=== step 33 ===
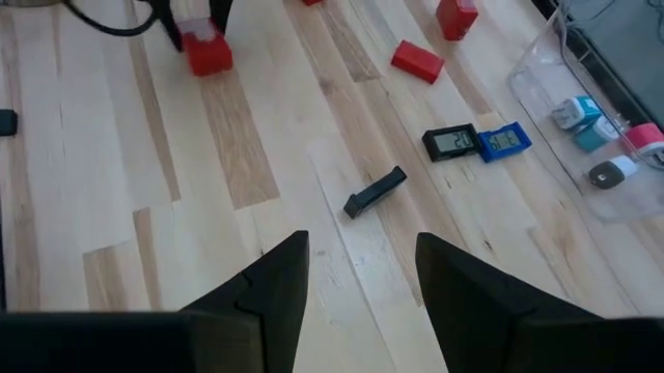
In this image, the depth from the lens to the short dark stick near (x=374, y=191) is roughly 32.0 cm.
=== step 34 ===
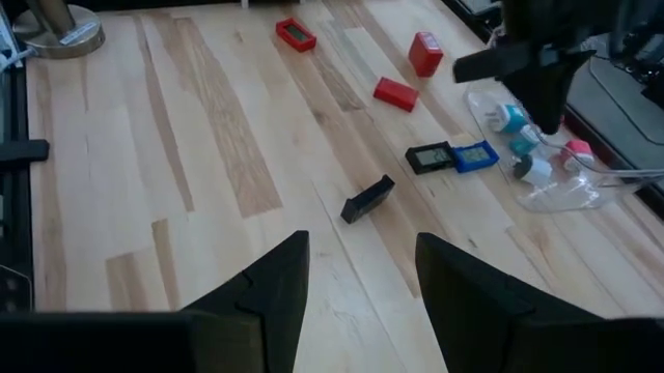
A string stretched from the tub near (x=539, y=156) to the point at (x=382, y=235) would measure 28.5 cm.
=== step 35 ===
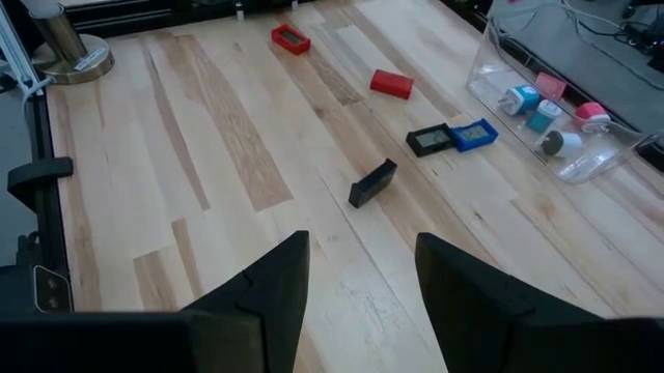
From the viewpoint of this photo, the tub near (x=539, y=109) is 48.3 cm away.
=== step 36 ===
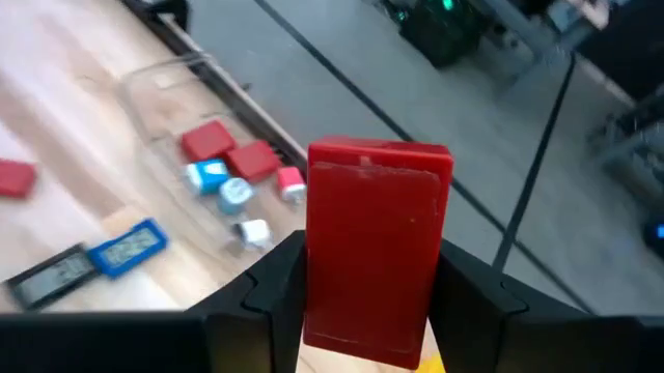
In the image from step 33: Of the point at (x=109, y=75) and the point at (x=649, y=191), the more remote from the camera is the point at (x=649, y=191).
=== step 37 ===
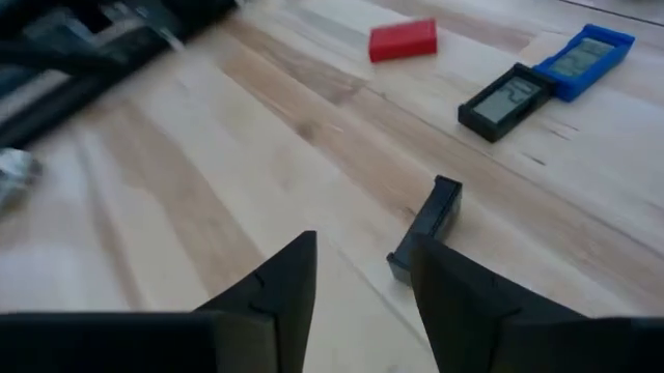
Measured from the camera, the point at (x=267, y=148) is 30.5 cm away.
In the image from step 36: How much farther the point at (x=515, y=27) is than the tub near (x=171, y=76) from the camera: 210.7 cm.
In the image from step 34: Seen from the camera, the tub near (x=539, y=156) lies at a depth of 48.6 cm.
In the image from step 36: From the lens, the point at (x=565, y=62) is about 410.7 cm away.
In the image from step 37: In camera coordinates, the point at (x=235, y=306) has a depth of 6.0 cm.
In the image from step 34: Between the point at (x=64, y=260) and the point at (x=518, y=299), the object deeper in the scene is the point at (x=64, y=260).
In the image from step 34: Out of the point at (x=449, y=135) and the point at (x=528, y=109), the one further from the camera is the point at (x=449, y=135).
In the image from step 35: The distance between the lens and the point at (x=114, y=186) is 38.4 cm.
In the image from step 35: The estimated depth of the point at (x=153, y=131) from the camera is 43.7 cm.
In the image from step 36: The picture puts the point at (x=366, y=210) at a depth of 8.5 cm.
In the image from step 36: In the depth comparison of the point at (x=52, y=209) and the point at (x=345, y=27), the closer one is the point at (x=52, y=209).
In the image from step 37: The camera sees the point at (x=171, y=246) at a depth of 27.5 cm.
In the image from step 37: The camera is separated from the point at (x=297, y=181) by 27.5 cm.
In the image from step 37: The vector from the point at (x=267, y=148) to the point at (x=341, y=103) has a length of 7.9 cm.
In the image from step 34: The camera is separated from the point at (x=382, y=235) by 38.1 cm.
